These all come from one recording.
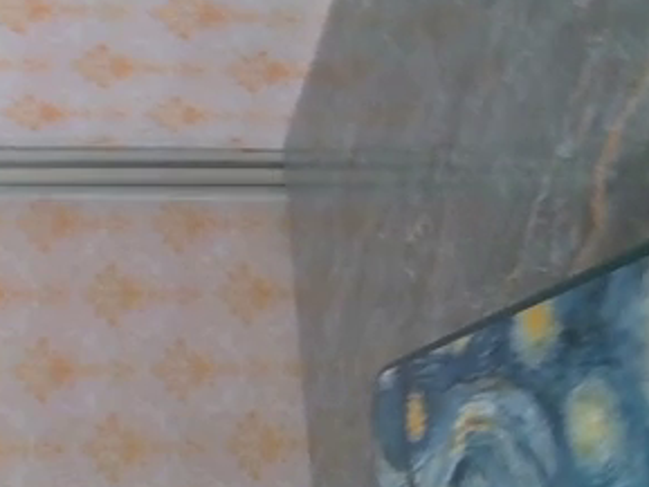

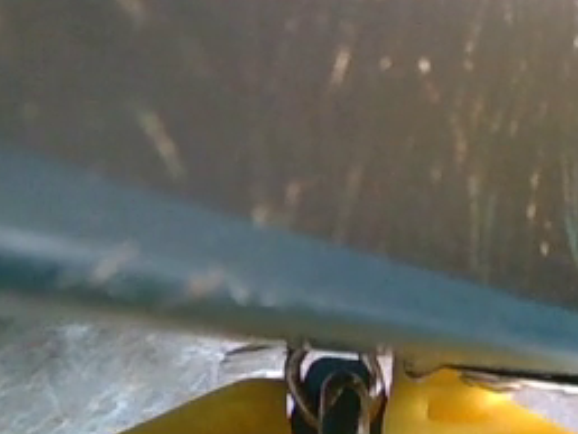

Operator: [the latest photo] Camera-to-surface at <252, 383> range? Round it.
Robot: 9 centimetres
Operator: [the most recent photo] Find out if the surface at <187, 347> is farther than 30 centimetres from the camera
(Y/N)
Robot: N
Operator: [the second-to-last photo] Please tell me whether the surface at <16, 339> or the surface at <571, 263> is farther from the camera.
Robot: The surface at <16, 339>
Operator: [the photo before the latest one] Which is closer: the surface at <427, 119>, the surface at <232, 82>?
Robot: The surface at <427, 119>
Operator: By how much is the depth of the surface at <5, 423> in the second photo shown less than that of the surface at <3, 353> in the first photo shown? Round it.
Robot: 63 centimetres
